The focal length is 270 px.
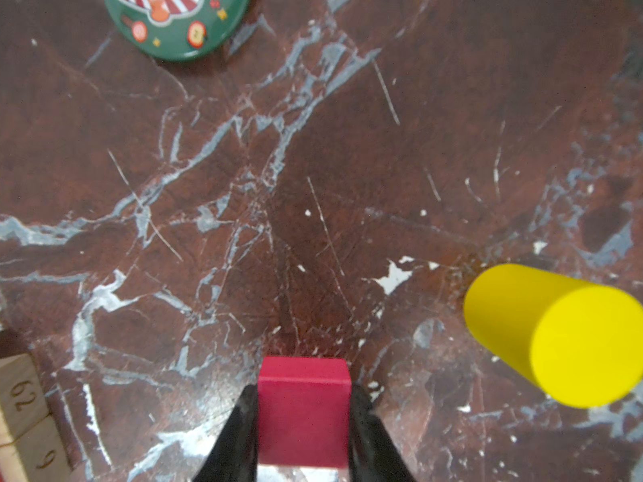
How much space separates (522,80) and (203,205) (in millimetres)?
115

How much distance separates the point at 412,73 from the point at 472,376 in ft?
0.342

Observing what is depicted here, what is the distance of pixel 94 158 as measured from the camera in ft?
0.296

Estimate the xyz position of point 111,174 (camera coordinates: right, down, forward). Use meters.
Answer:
(-0.075, -0.022, 0.091)

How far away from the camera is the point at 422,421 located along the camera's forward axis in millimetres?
107

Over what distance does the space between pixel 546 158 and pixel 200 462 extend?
0.543 feet

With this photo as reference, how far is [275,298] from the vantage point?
99 mm

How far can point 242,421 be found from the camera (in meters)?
0.074

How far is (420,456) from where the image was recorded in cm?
10.8

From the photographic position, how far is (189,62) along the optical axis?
89 mm

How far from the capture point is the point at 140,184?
0.092 metres

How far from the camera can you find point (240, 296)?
98 mm

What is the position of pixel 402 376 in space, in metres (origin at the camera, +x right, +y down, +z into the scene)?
(0.030, 0.048, 0.105)

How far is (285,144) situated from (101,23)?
2.86 inches

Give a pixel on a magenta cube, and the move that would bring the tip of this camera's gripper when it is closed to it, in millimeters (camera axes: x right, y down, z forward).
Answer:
[304, 413], offset (3, 1, -6)
